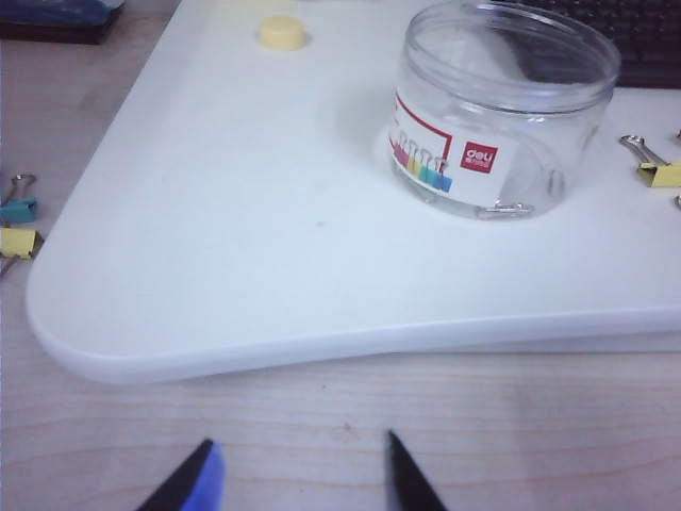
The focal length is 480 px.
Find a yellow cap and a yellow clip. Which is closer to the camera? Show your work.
Yellow cap: at (282, 32), depth ≈ 35.0 cm
Yellow clip: at (17, 242), depth ≈ 27.4 cm
Comparison: 27.4 < 35.0
Answer: yellow clip
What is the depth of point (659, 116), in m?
0.314
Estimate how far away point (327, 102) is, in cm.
30.3
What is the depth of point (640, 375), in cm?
24.6
